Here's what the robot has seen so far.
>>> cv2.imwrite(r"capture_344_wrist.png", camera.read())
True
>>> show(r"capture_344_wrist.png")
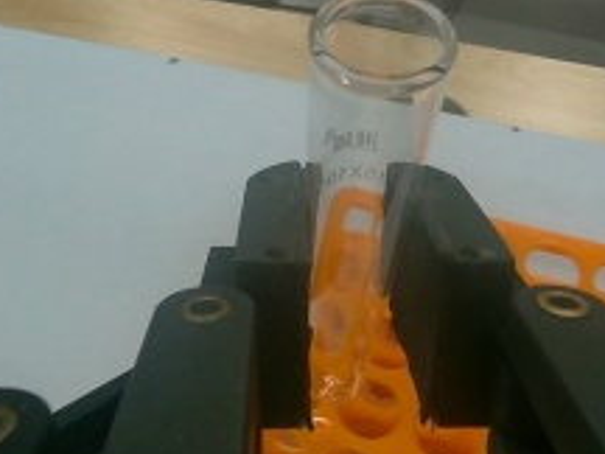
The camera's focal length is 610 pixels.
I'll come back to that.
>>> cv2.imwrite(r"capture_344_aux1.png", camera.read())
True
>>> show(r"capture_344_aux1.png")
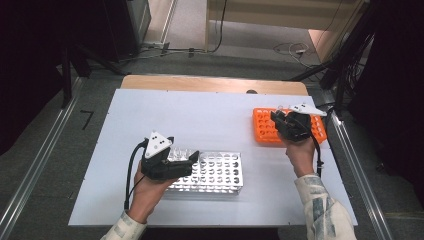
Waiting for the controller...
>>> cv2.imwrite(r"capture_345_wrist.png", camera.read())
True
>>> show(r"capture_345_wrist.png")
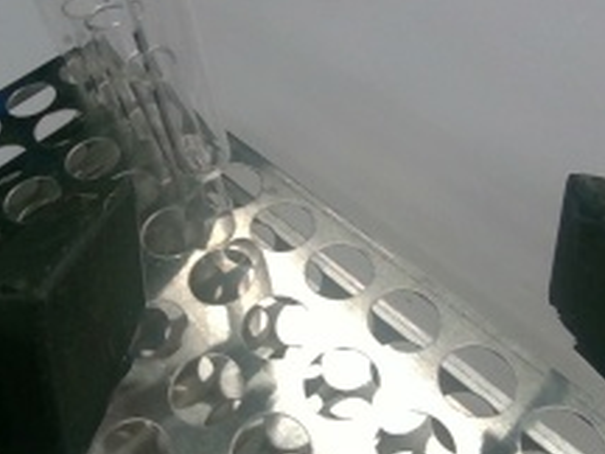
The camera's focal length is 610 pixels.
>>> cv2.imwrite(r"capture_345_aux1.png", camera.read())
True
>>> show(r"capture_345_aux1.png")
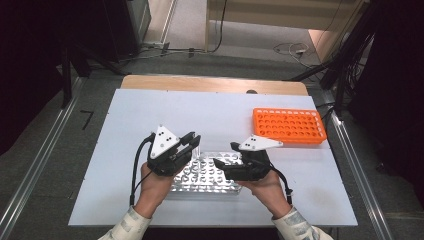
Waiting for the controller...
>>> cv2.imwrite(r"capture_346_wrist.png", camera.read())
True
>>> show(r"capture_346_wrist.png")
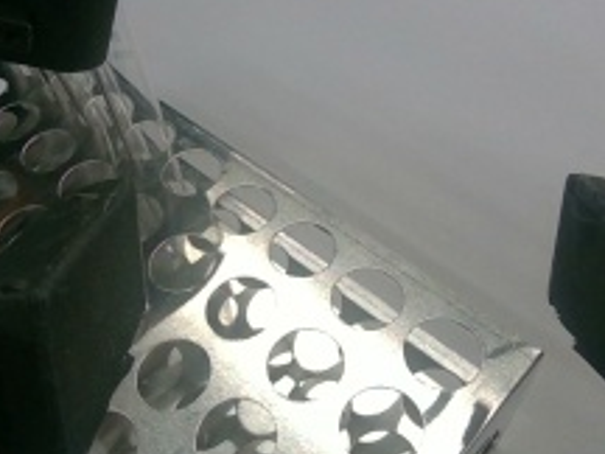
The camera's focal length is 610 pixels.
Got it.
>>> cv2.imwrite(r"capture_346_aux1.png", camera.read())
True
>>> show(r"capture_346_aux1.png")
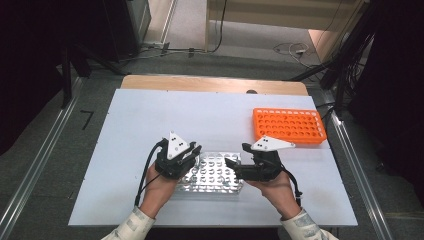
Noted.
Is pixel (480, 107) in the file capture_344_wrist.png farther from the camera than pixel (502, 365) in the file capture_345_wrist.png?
Yes.
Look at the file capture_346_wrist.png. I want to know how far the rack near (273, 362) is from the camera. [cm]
14.7
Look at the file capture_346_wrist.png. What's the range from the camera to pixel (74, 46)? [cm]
14.8
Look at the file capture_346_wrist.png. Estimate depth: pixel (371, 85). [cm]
30.7
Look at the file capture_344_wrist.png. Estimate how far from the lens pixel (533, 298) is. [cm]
7.7
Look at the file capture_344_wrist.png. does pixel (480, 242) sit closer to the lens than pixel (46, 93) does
Yes.
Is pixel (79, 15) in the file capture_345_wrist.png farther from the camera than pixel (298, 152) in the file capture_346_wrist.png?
No.
